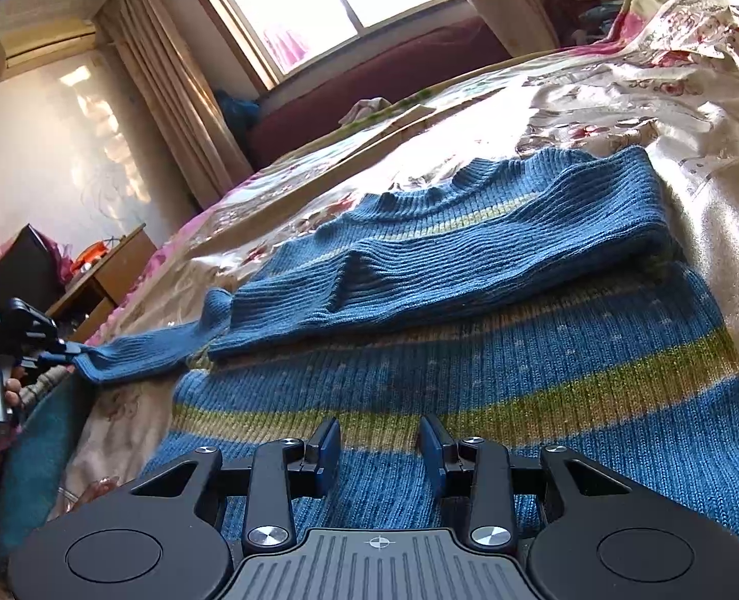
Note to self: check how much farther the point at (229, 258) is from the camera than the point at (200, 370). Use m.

around 0.224m

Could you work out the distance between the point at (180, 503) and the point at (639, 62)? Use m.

around 0.753m

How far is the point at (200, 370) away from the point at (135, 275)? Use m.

around 1.365m

